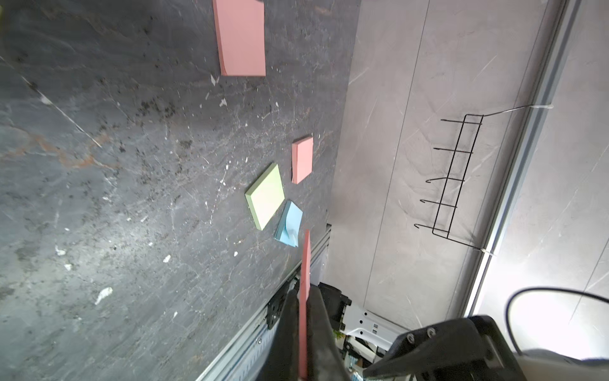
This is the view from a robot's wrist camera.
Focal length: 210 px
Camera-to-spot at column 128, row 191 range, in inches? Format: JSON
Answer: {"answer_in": 6.8}
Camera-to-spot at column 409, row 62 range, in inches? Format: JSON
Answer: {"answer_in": 25.0}
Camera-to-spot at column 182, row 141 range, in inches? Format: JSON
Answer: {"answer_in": 8.1}
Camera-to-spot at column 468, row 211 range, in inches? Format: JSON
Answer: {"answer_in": 24.6}
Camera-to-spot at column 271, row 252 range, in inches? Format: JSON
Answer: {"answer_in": 16.6}
